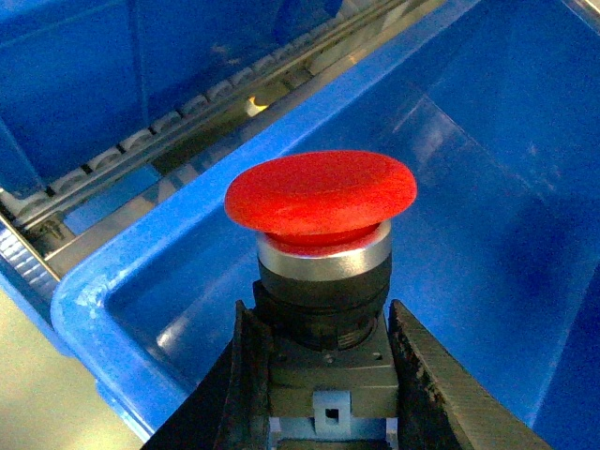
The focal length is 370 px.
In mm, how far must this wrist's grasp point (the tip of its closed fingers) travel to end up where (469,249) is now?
363

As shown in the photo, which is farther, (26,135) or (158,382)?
(26,135)

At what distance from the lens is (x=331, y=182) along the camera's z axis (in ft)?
0.255

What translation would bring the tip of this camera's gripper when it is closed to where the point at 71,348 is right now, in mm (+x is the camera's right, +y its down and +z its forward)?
(-84, 17, 22)

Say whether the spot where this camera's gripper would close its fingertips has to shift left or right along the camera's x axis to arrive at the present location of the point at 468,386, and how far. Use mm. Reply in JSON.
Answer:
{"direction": "right", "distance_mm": 22}

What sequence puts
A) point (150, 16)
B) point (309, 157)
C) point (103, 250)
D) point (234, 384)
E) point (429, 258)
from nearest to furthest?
point (234, 384)
point (309, 157)
point (103, 250)
point (150, 16)
point (429, 258)

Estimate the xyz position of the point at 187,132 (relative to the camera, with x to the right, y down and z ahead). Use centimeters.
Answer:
(-12.0, -10.3, 39.6)

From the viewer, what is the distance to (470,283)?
0.393 m

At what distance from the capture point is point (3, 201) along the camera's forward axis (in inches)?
11.98

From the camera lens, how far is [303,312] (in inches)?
3.12

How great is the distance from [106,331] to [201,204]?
0.062 m

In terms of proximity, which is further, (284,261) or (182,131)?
(182,131)

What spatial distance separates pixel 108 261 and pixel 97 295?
14 millimetres

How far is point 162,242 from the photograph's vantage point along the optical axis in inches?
5.88

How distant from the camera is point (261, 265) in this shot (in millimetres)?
84

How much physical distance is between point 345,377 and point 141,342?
0.088 metres

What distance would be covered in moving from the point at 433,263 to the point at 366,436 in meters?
0.332

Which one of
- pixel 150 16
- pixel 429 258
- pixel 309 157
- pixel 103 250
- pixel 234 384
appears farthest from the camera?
pixel 429 258

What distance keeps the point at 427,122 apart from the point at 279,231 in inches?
17.96

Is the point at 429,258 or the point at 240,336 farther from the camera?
the point at 429,258

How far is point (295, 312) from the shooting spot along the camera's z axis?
0.080m

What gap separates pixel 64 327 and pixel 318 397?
0.310 ft

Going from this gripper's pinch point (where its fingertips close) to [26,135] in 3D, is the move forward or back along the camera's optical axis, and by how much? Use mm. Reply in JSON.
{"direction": "forward", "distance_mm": 148}

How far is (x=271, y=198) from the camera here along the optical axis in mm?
74

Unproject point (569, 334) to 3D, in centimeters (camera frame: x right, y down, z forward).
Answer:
(28.7, 11.2, 39.5)

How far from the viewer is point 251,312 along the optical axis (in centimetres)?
8.4

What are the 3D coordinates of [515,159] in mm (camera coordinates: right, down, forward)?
(276, -90, 477)
